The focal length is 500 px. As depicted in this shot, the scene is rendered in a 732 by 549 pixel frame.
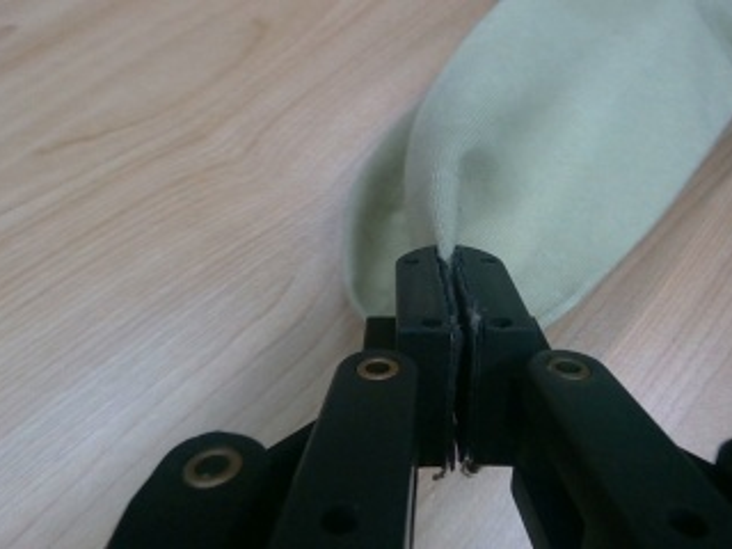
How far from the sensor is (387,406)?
0.211ft

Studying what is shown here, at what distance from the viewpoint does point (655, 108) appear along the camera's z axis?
184 millimetres

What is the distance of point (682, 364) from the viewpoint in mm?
156

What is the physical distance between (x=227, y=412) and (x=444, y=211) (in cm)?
8.6

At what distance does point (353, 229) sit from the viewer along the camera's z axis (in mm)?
168

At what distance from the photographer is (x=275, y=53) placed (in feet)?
0.657

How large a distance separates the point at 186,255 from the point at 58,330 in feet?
0.141

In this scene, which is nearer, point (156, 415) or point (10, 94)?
point (156, 415)

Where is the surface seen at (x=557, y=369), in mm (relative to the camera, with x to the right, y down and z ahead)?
(28, 14, 71)

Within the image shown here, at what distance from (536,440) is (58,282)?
0.501 feet

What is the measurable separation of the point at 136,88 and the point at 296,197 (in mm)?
78

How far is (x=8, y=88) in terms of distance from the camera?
0.620ft

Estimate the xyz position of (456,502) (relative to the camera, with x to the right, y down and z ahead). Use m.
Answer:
(0.026, 0.065, 0.139)

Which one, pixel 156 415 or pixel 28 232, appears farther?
pixel 28 232

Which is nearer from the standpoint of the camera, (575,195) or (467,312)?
(467,312)

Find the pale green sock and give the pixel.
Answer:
(586, 138)

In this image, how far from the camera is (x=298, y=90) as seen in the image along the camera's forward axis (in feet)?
0.635

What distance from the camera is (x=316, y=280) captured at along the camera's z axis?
0.164 m
